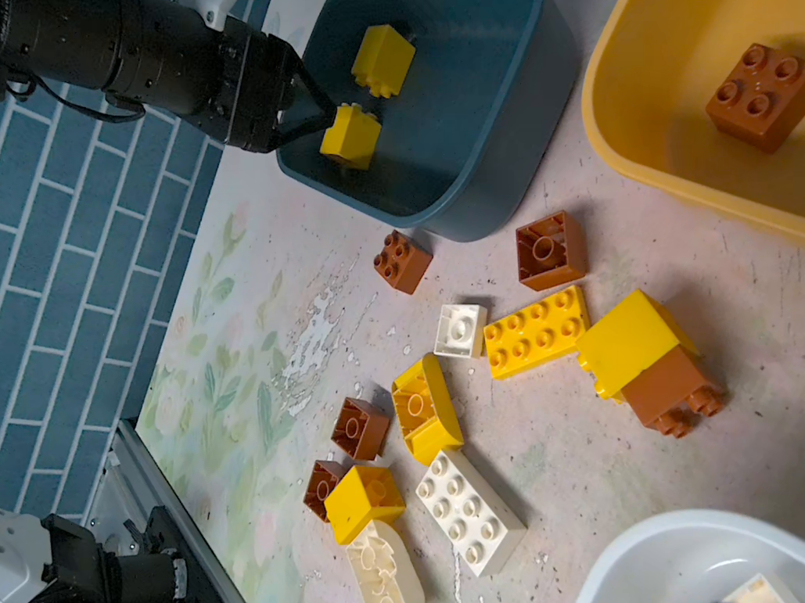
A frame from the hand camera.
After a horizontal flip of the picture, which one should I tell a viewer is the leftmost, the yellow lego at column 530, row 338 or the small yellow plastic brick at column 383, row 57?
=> the yellow lego
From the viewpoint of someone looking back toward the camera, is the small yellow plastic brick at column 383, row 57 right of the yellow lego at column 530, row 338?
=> yes
